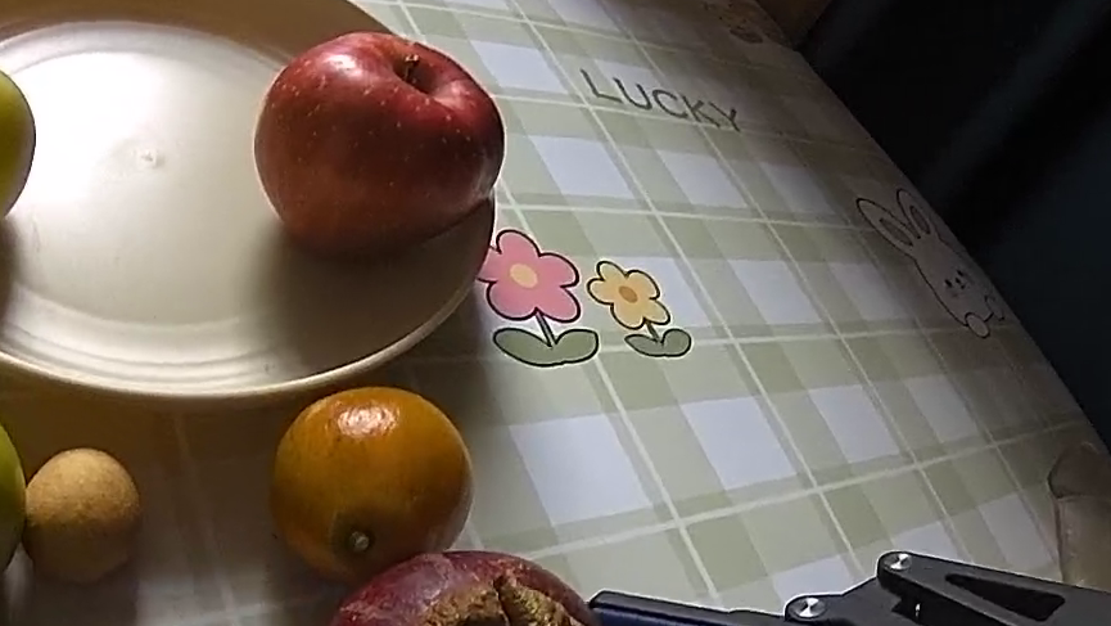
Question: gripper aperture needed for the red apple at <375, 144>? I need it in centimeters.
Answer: 6.3 cm

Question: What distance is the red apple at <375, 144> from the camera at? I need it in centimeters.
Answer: 22.5 cm

